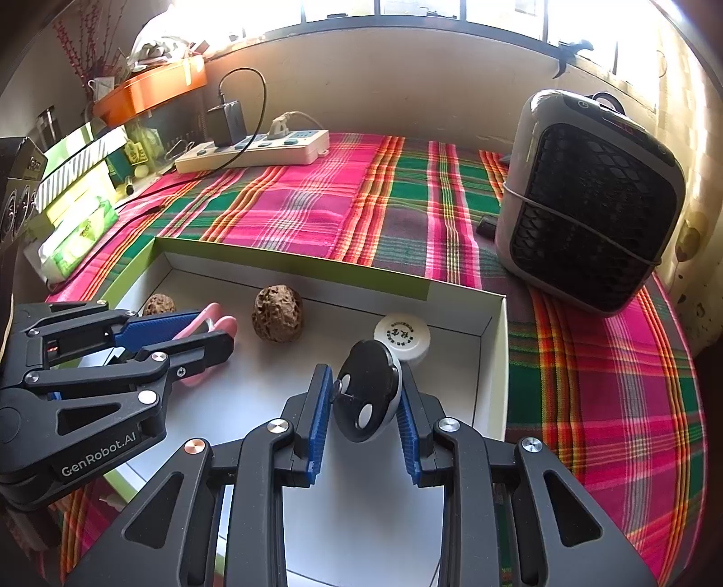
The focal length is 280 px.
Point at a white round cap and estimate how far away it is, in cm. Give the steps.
Location: (402, 337)
Endpoints: (384, 317), (426, 353)
Size in pixels = sqrt((426 - 384)**2 + (353 - 317)**2) = 55 px
True size ~ 2.7 cm
Depth = focal length * true size / size in pixels = 280 * 2.7 / 55 = 13.7 cm
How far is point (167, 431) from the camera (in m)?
0.11
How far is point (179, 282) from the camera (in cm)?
18.4
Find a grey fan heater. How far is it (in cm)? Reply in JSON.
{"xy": [588, 217], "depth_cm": 11.0}
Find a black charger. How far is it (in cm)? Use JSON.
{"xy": [227, 124], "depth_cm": 30.3}
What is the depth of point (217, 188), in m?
0.29
